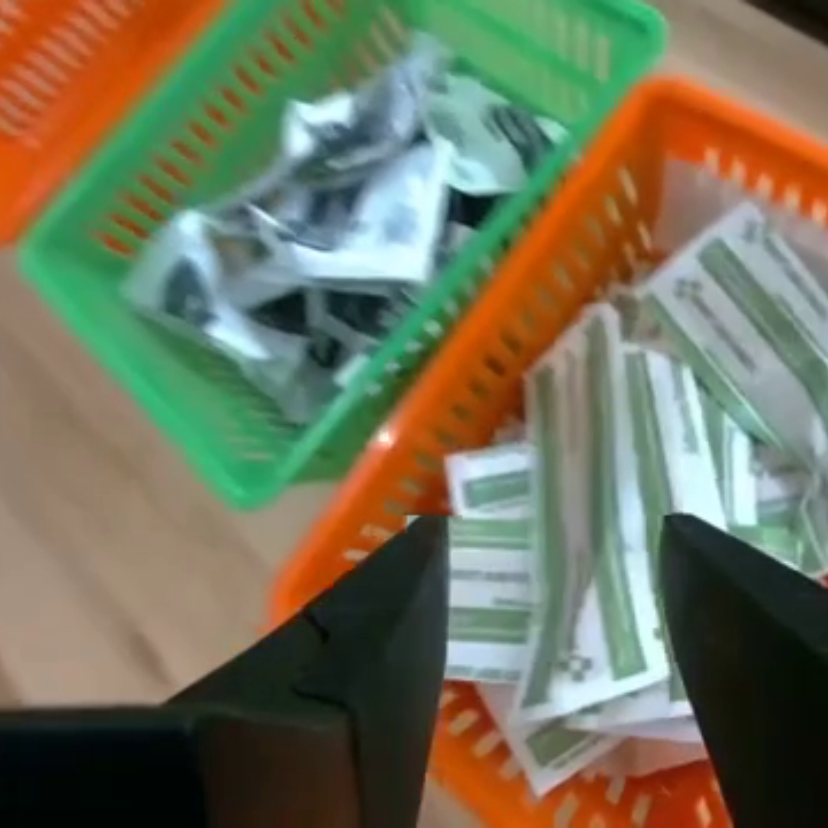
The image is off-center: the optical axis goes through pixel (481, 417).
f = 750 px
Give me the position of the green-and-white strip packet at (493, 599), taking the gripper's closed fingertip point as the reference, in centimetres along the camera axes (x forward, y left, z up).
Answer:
(4.6, 1.1, -2.0)
